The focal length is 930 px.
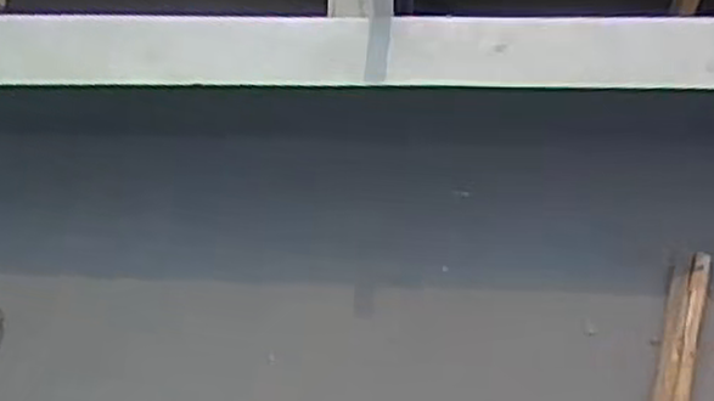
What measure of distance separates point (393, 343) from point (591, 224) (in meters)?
0.36

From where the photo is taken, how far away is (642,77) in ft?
4.44

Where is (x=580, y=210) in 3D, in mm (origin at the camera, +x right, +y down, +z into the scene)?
(344, 16, 1409)

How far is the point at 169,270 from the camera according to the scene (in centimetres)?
140.5

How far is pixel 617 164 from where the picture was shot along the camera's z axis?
141.6cm

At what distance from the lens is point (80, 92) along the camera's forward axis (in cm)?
138.5

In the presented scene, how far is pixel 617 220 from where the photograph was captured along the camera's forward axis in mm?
1411

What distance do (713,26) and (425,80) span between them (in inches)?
16.69

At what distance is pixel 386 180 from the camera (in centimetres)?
142.6

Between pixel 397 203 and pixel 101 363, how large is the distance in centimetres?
50.0

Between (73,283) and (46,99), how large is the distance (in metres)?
0.28

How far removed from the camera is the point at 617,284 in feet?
4.59

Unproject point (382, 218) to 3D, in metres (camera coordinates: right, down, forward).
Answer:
(0.040, 0.027, 1.431)

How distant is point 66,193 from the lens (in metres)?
1.40

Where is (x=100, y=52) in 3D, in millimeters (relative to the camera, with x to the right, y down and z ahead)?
(-389, -225, 1434)

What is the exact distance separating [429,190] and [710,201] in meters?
0.44

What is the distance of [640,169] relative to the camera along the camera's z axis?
4.643 feet

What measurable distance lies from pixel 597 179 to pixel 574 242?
0.340 feet
